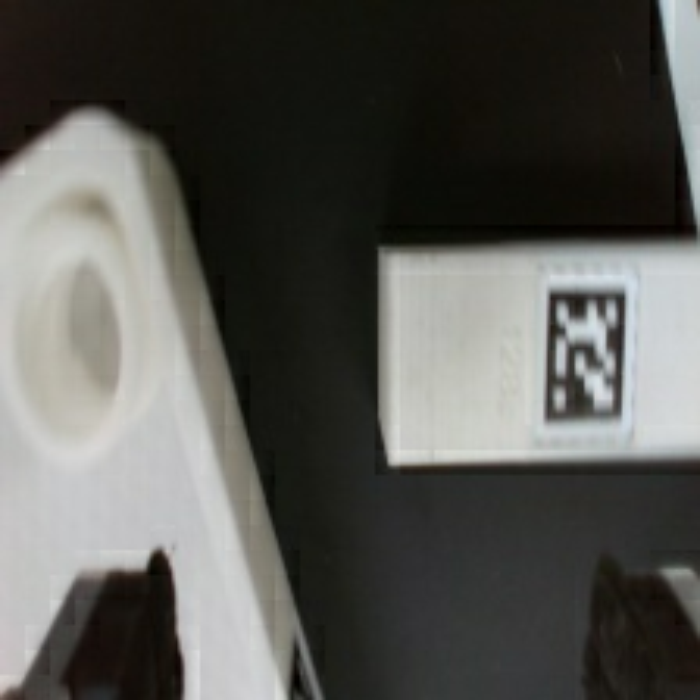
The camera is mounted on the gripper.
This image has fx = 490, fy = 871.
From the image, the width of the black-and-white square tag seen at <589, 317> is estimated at 2.3cm.
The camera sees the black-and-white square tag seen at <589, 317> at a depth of 12.3cm.
